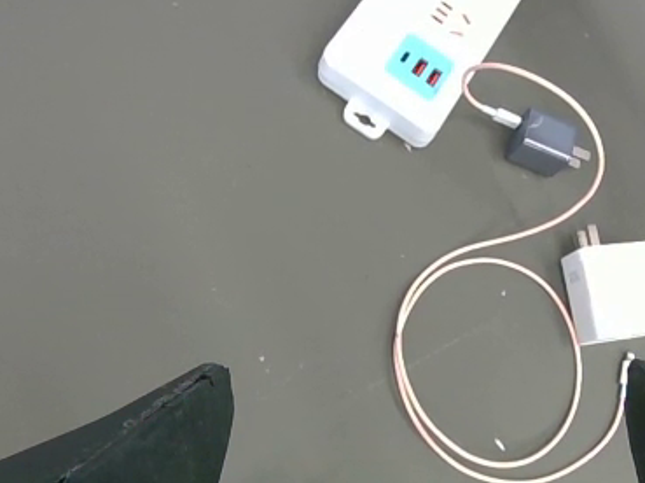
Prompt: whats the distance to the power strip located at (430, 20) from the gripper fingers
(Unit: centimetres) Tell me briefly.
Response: Roughly 31.9 centimetres.

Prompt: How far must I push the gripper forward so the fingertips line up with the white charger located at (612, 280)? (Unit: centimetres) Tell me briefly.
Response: Roughly 18.8 centimetres ahead of the tips.

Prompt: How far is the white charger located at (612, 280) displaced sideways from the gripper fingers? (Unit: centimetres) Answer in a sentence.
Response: It comes to 11.2 centimetres to the right.

